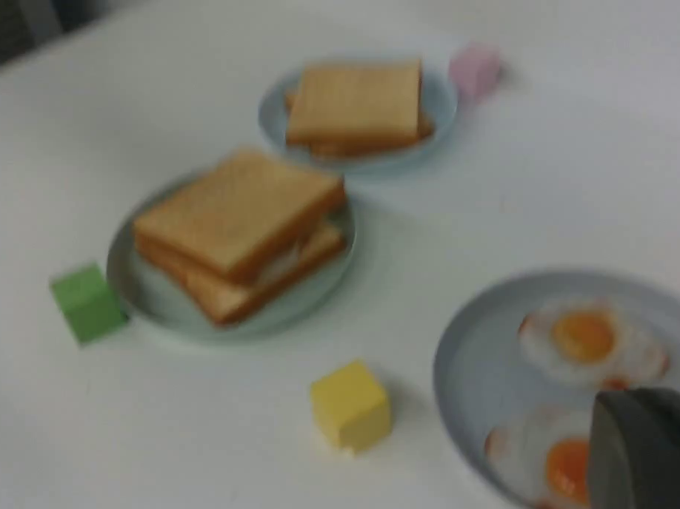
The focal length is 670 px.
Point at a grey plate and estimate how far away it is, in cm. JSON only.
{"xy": [154, 300], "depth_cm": 49.2}
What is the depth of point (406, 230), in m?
0.531
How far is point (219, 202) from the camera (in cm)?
50.1
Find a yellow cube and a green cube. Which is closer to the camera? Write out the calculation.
Yellow cube: pixel (348, 394), depth ~ 37.8 cm
Green cube: pixel (85, 298), depth ~ 45.0 cm
Depths: 37.8 < 45.0
Closer to the camera: yellow cube
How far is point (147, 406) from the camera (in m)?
0.427
